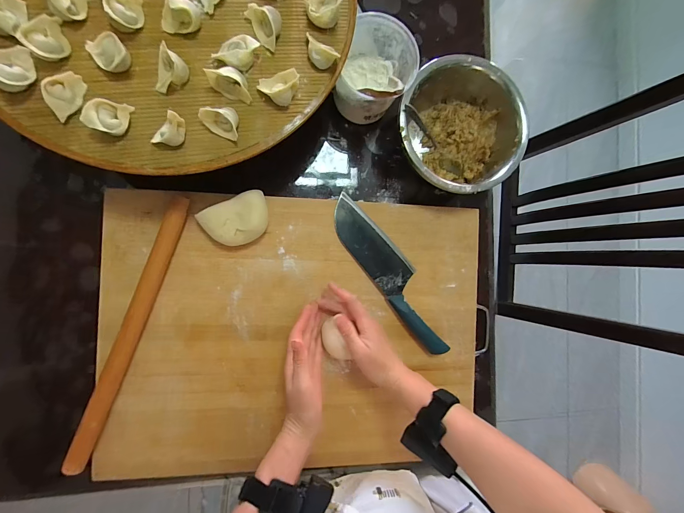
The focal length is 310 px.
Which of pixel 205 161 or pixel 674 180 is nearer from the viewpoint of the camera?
pixel 205 161

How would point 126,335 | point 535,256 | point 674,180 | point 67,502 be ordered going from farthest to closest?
1. point 67,502
2. point 535,256
3. point 674,180
4. point 126,335

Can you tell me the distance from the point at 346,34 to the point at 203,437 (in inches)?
22.70

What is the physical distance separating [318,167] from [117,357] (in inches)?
15.46

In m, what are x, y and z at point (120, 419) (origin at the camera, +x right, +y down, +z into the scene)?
(-0.304, 0.225, 0.429)

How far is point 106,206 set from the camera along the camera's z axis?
0.436 meters

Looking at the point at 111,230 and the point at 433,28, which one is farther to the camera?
the point at 433,28

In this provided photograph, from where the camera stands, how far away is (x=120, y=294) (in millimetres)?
430

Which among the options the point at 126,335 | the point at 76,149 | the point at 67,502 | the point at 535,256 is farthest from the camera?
the point at 67,502

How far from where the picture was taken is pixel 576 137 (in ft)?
2.094

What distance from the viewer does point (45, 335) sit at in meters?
0.445

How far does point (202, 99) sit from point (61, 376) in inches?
17.30

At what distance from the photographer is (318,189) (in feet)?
1.659

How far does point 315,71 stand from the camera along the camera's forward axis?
0.380m

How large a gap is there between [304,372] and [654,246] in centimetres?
64.4

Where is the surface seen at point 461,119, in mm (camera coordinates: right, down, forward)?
(192, -220, 502)

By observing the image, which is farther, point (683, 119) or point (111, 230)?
point (683, 119)

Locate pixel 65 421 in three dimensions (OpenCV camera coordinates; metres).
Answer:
(-0.399, 0.239, 0.450)

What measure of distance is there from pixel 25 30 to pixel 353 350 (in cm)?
48.8

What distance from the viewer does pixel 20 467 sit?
44.2 centimetres

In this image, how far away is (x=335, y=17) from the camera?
0.381 metres

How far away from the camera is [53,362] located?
1.464ft

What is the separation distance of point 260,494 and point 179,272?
0.294 m
